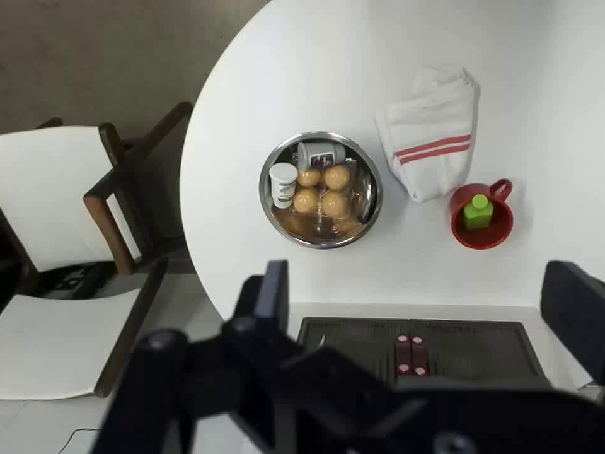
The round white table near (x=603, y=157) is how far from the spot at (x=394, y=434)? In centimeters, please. 79.3 cm.
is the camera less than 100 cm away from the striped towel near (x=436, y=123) Yes.
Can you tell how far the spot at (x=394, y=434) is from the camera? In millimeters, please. 74 mm.
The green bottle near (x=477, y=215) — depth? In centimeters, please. 71.3 cm.
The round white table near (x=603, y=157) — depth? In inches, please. 27.7 in.
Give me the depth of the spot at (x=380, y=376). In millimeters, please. 733 mm.
